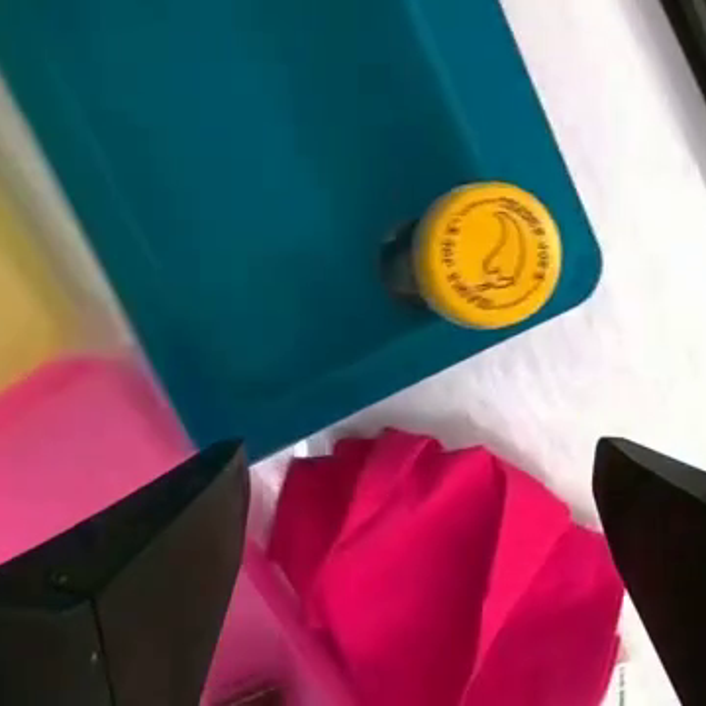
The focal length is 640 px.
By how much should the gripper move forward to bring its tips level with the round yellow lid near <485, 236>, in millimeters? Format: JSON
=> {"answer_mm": 118}
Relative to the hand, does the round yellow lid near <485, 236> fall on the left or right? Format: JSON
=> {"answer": "right"}
